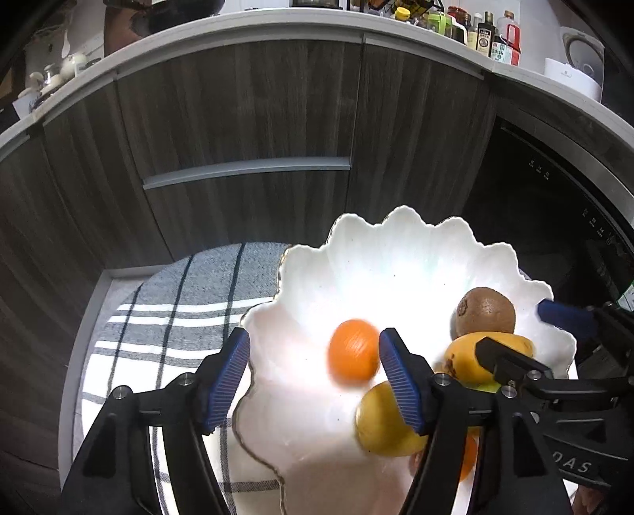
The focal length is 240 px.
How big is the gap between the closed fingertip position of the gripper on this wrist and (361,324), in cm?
4.8

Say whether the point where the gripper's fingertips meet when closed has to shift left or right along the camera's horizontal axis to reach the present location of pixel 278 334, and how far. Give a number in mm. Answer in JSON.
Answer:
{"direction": "left", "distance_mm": 23}

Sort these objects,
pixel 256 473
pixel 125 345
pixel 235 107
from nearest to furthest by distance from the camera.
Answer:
1. pixel 256 473
2. pixel 125 345
3. pixel 235 107

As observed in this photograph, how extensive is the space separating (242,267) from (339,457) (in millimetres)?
205

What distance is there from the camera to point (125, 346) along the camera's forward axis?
0.590 ft

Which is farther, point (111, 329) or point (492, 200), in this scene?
point (492, 200)

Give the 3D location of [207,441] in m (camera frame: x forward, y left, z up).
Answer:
(0.137, 0.081, -0.130)

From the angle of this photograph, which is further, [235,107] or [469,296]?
[235,107]

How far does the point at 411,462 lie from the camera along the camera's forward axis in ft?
0.41

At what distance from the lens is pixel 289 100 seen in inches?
17.51

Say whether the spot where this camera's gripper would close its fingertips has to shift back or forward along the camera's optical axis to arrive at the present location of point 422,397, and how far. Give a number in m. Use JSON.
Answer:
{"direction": "back", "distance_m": 0.064}

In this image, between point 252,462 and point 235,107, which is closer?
point 252,462

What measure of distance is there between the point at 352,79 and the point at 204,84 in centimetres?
32.6

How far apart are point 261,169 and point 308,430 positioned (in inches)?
22.32

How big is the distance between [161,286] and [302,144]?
0.46 m

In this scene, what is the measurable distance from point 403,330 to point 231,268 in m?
0.19

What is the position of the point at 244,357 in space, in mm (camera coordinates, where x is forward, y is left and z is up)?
(110, 34, -43)

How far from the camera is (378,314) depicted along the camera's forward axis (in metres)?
0.21

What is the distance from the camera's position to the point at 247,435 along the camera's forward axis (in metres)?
0.10

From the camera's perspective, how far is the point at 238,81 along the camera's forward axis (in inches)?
15.34

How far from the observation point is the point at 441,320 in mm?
209

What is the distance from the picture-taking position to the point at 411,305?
0.22 meters

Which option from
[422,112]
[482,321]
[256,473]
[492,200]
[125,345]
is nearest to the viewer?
[256,473]

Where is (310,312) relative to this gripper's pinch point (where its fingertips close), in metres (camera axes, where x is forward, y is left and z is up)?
(0.049, 0.003, 0.003)

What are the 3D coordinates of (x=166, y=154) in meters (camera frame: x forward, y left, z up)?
(0.483, 0.373, 0.292)

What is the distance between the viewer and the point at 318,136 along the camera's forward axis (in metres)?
0.52

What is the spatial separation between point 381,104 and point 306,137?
201 millimetres
